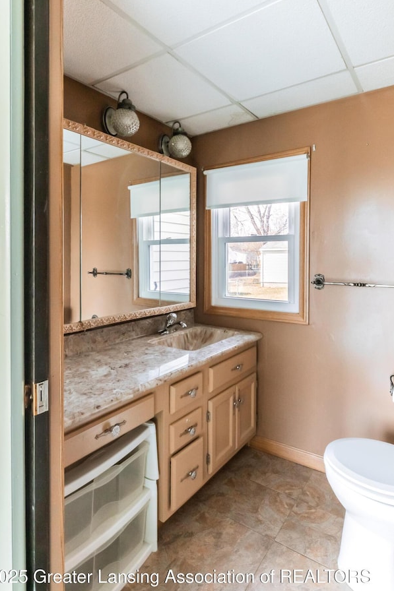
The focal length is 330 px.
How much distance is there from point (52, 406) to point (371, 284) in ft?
5.79

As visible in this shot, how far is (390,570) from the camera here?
4.33 ft

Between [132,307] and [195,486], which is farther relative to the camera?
[132,307]

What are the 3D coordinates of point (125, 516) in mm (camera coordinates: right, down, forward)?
(-284, 873, 1312)

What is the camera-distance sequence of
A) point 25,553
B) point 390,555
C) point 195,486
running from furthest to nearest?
1. point 195,486
2. point 390,555
3. point 25,553

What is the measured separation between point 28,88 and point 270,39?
1157mm

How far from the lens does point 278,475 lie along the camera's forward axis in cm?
209

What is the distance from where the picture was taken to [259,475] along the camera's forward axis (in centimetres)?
209

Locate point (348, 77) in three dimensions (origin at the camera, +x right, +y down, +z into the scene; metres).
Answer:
(0.79, -1.14, 1.68)

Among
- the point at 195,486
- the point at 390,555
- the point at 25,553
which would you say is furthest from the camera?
the point at 195,486

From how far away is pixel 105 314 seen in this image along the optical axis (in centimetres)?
186

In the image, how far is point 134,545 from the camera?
56.6 inches

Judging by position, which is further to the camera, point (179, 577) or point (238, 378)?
point (238, 378)

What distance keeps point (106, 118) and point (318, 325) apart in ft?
5.78

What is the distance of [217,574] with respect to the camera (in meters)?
1.43

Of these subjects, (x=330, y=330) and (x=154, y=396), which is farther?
(x=330, y=330)

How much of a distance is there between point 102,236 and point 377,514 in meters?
1.77

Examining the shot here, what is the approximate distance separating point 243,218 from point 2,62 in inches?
72.8

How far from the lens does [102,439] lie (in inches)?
47.6

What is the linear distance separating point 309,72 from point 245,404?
1.94 metres

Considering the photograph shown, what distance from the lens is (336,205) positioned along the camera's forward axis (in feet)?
6.47

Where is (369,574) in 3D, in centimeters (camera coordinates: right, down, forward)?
(71, 114, 136)

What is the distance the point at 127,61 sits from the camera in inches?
60.3
